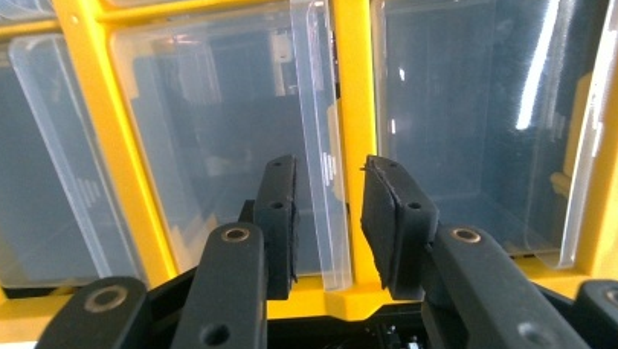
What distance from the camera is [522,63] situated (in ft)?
0.400

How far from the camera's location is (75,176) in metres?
0.130

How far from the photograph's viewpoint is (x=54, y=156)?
124 mm

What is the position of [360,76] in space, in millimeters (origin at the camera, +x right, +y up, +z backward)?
(18, 34, -115)

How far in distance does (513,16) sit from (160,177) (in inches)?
5.69

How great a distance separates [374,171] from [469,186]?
0.067m

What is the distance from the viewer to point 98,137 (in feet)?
0.418

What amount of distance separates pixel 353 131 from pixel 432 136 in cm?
3.5

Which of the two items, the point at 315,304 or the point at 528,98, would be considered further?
the point at 315,304

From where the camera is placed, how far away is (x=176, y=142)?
12.5 cm

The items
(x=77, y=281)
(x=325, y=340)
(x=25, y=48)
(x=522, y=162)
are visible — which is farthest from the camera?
(x=325, y=340)

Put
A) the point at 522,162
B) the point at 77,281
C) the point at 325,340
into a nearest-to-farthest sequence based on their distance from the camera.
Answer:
the point at 522,162, the point at 77,281, the point at 325,340

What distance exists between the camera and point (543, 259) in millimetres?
143

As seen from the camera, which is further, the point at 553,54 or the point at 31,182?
the point at 31,182

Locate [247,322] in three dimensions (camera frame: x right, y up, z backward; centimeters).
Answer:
(-0.9, -2.2, -5.0)

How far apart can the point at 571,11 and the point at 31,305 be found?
0.259 m

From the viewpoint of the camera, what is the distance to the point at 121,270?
147mm

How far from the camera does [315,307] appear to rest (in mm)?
148

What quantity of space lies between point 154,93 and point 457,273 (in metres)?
0.106

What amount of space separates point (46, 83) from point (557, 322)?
158mm

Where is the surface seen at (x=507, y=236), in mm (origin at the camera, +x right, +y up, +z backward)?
(84, -26, -140)

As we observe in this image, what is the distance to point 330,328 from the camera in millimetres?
1103

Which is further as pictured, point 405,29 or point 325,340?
point 325,340
